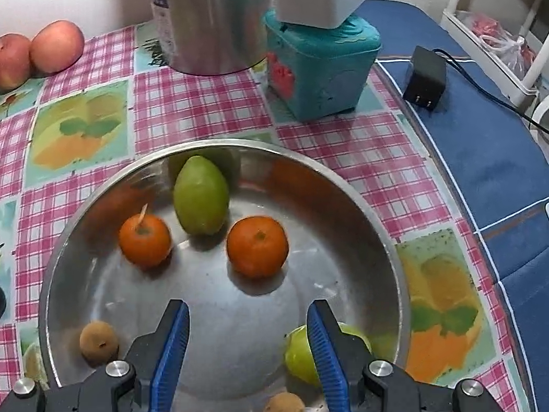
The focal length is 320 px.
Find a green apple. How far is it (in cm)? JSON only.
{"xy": [300, 361], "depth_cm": 16.5}
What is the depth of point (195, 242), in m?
0.229
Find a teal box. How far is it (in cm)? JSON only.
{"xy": [320, 71], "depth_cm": 21.8}
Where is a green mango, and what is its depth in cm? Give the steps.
Pixel: (201, 196)
Edges: (201, 155), (201, 237)
Size in the image = 237 - 155 = 82 px
Actual size ≈ 5.6 cm
Distance from the camera = focal length × actual size / size in the image = 320 × 5.6 / 82 = 21.9 cm
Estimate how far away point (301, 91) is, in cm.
24.3
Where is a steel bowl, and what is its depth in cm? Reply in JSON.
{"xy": [383, 264], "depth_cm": 18.8}
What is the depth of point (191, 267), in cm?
22.1
